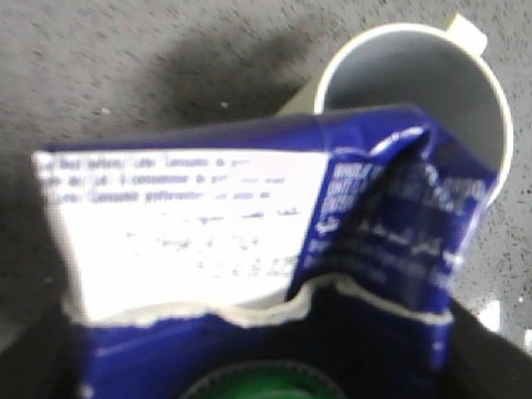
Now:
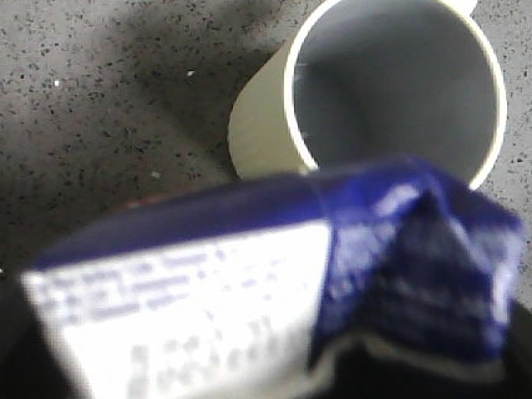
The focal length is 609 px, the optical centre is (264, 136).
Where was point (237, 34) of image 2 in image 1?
[267, 70]
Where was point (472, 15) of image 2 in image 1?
[483, 56]
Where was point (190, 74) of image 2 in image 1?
[224, 105]
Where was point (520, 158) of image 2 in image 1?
[529, 190]
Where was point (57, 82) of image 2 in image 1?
[106, 110]
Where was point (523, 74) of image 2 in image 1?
out of view
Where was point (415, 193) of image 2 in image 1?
moved
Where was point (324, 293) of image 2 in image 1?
moved
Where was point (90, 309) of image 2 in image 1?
moved
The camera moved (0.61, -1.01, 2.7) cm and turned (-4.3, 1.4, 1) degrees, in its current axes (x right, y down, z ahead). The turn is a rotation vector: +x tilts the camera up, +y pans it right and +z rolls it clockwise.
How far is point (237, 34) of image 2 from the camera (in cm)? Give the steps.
In image 1: (267, 70)
Lens distortion: small
Without the rotation = (267, 70) rotated by (4.3, -1.4, -1) degrees = (250, 23)
Disparity in x = 250 - 237 = 13 px
Pixels from centre = 250 - 264 = -14 px
Depth = (focal length * move right - pixels from centre * move ahead) / disparity = (609 * 0.61 - (-14) * 2.7) / 13 = (371.49 - (-37.8)) / 13 = 409.29 / 13 = 31.5 cm
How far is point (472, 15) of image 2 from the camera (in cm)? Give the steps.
In image 1: (483, 56)
Lens distortion: small
Without the rotation = (483, 56) rotated by (4.3, -1.4, -1) degrees = (467, 6)
Disparity in y = 6 - 15 = -9 px, too small to triangulate
Depth by eye ≈ 33.5 cm
